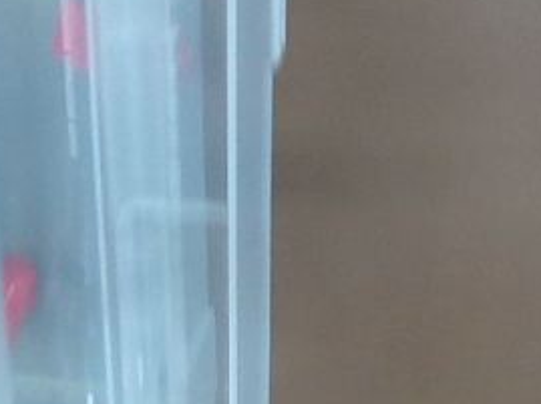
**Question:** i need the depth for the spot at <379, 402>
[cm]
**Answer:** 47.9cm

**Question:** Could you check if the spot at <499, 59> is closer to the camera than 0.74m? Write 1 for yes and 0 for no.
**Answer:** 1

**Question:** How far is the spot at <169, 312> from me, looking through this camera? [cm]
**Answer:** 29.5cm

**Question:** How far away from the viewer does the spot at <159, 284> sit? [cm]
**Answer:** 29.3cm

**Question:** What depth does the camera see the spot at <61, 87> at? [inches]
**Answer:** 11.0in

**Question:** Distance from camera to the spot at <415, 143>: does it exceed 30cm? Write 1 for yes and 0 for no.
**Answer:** 1

